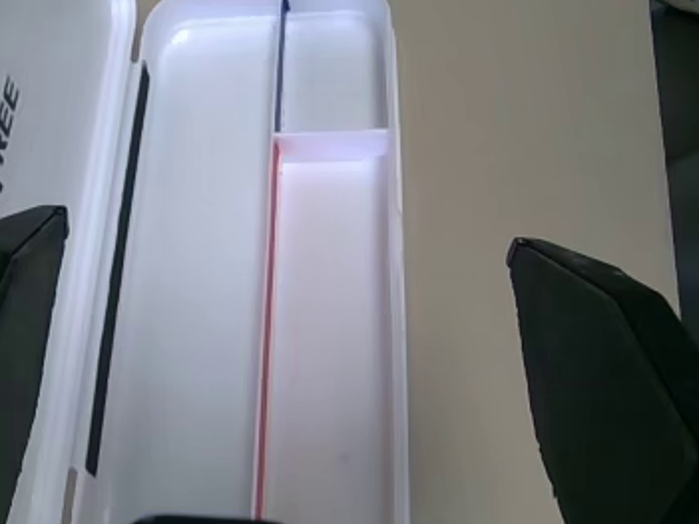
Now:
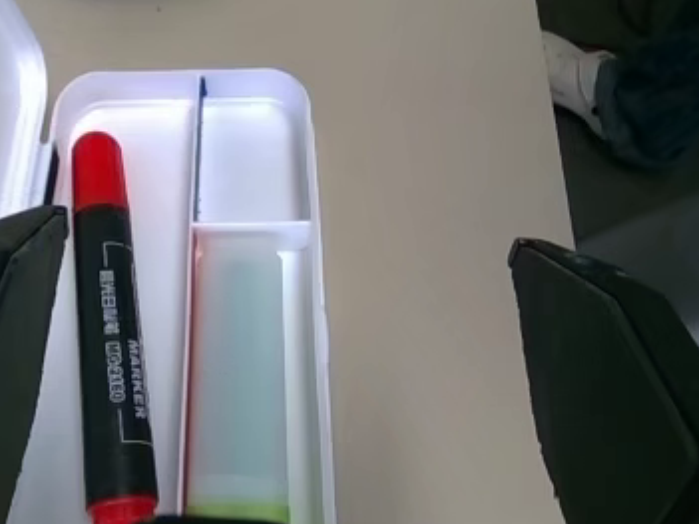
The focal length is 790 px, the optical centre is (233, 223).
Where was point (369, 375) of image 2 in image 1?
[445, 277]
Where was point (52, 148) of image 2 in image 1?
[142, 67]
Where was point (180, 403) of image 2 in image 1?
[263, 302]
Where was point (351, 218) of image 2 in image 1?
[432, 126]
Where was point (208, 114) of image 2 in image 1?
[290, 29]
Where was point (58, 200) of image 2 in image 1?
[149, 116]
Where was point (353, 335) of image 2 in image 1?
[431, 240]
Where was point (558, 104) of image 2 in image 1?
[687, 11]
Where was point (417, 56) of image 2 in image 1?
out of view
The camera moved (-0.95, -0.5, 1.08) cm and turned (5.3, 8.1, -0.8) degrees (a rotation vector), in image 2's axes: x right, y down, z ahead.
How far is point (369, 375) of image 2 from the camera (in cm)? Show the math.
Match in image 1: (445, 277)
Lens distortion: small
Corrected for the turn = (445, 277) rotated by (-5.3, -8.1, 0.8) degrees = (329, 351)
Disparity in x = 329 - 369 = -40 px
Pixels from centre = 329 - 233 = 96 px
Depth = (focal length * move right - pixels from centre * move ahead) / disparity = (790 * (-0.95) - 96 * 1.08) / (-40) = (-750.5 - 103.68) / (-40) = -854.18 / (-40) = 21.4 cm
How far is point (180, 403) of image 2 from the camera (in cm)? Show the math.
Match in image 1: (263, 302)
Lens distortion: small
Corrected for the turn = (263, 302) rotated by (-5.3, -8.1, 0.8) degrees = (149, 377)
Disparity in x = 149 - 180 = -31 px
Pixels from centre = 149 - 233 = -84 px
Depth = (focal length * move right - pixels from centre * move ahead) / disparity = (790 * (-0.95) - (-84) * 1.08) / (-31) = (-750.5 - (-90.72)) / (-31) = -659.78 / (-31) = 21.3 cm
